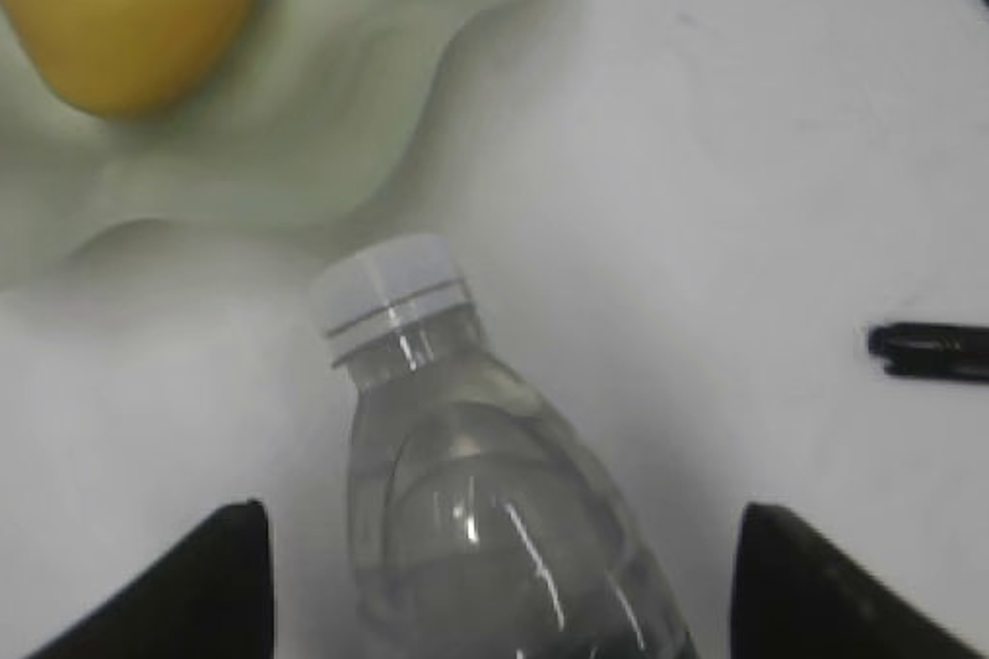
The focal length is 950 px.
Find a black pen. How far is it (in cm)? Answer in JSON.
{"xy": [918, 350], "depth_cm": 23.8}
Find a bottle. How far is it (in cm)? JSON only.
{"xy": [533, 580], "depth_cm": 17.2}
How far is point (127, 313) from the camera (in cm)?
22.2
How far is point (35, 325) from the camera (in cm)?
22.0
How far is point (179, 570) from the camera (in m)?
0.10
